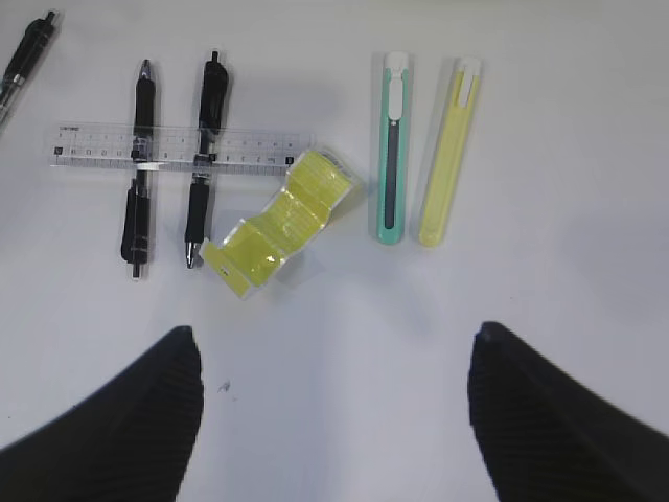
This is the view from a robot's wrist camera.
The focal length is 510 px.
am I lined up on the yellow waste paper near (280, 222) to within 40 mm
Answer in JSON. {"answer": false}
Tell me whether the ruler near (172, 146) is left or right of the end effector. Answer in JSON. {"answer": "left"}
